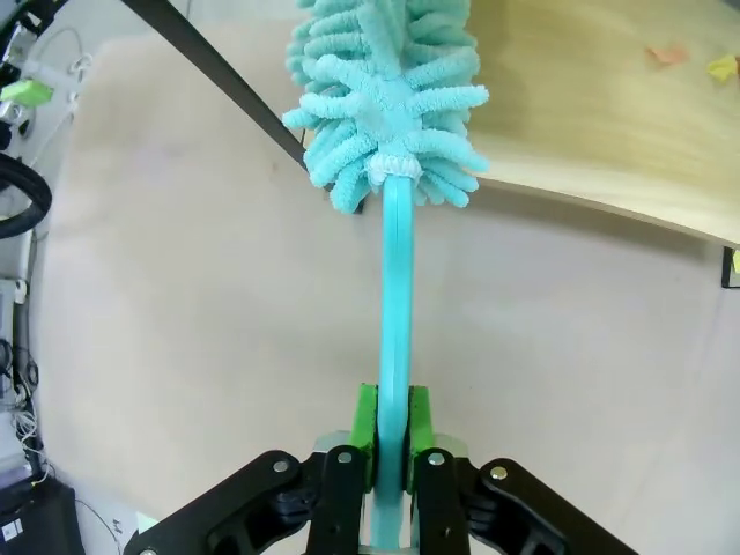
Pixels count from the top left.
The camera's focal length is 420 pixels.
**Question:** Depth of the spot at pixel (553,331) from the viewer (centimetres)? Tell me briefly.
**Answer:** 33.2 cm, roughly.

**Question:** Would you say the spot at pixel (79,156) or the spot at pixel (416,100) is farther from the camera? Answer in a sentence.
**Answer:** The spot at pixel (79,156) lies farther out.

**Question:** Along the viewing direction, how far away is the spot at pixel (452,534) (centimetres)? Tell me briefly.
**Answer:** 7.9 cm or so.

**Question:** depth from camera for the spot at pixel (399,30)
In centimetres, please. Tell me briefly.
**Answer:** Estimated at 12.3 cm.

